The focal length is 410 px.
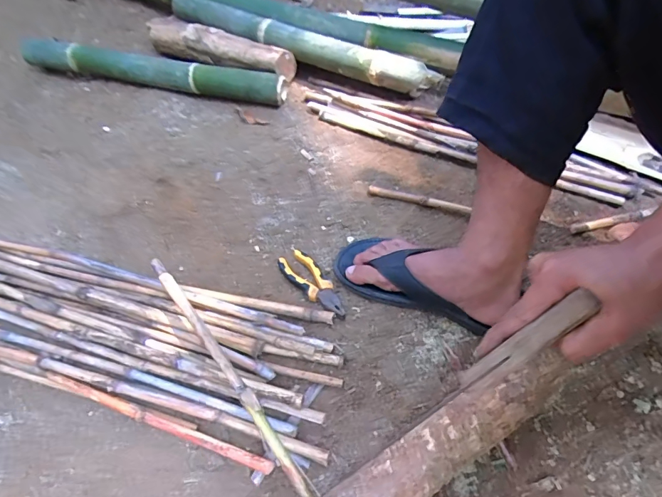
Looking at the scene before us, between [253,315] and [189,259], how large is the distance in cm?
19.5

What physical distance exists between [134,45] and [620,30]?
1140 millimetres

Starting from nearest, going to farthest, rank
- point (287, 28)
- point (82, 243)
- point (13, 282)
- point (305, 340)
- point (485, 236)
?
point (485, 236) → point (305, 340) → point (13, 282) → point (82, 243) → point (287, 28)

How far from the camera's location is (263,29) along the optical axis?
37.36 inches

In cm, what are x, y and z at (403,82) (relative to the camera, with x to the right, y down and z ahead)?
(14.7, -33.8, 83.7)

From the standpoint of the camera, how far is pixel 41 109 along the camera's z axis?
3.224 ft

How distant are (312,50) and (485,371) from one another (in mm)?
804

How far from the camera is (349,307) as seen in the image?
0.609 metres

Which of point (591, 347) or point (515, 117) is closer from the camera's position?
point (591, 347)

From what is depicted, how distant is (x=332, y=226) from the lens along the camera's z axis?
0.731m

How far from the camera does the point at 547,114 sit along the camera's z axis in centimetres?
42.8

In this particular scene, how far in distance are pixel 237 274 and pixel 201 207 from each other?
162mm

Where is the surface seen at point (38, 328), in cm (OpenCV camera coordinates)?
(-42.4, 11.6, 59.5)

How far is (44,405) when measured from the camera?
548mm

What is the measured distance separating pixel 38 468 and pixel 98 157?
0.562 m

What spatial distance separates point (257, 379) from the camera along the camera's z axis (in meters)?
0.535

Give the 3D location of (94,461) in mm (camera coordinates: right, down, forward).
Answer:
(-295, 265, 512)

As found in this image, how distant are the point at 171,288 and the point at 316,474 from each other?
27.9 cm

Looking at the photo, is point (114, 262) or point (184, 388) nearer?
point (184, 388)

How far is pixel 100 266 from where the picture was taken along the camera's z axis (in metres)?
0.642

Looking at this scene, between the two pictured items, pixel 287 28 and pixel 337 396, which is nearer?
pixel 337 396

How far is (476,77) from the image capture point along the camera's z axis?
0.472 metres

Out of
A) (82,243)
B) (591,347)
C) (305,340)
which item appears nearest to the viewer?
(591,347)
